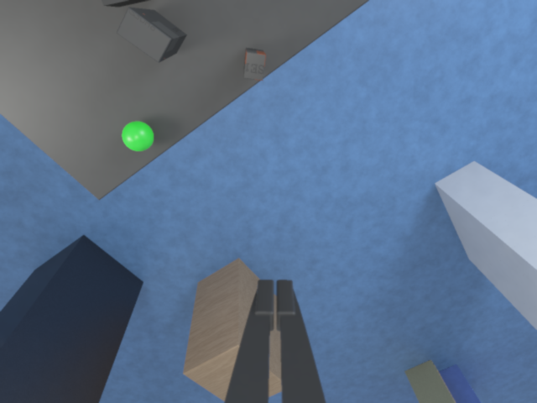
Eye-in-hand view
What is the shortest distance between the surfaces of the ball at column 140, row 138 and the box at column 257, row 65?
15 centimeters.

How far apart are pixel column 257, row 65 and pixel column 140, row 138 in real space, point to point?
19 centimeters.

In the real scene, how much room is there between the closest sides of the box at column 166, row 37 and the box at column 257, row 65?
8 centimeters.

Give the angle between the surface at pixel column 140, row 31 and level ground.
0 deg.

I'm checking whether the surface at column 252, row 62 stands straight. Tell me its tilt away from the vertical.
90 deg.

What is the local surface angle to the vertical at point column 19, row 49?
90 deg.

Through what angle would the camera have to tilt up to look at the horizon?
60 deg.

